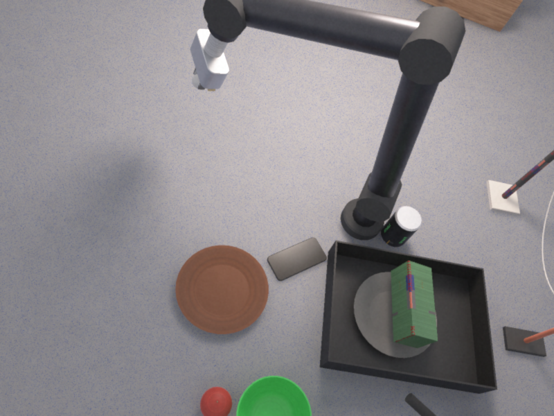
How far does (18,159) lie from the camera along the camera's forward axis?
1.206 meters

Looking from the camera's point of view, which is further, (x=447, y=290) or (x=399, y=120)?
(x=447, y=290)

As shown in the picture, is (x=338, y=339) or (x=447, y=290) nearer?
(x=338, y=339)

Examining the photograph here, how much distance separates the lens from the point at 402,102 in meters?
0.875

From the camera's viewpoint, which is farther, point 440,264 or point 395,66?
point 395,66

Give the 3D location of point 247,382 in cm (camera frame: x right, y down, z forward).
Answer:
(-6.6, 39.3, 103.7)

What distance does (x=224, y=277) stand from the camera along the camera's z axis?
3.747 feet

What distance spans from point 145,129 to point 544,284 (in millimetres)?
1219

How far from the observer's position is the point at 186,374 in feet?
3.354

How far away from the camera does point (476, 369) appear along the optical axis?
113.8 centimetres

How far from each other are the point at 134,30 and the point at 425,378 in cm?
133.7

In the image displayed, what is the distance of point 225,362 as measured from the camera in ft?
3.443

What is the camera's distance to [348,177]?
136.4 cm

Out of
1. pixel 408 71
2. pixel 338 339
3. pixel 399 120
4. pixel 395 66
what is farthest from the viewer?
pixel 395 66

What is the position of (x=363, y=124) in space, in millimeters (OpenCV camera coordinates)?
(277, -268, 1476)

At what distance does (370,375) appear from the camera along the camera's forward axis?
1086mm

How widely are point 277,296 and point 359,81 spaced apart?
0.825 meters

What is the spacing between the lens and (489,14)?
1786 mm

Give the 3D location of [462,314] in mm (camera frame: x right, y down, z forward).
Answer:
(486, 279, 1207)

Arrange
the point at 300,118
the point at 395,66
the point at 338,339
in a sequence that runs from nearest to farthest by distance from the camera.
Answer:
the point at 338,339
the point at 300,118
the point at 395,66

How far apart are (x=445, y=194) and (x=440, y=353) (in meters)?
0.485

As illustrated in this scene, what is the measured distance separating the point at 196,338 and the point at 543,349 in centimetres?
88.4

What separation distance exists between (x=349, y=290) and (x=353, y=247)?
4.32 inches
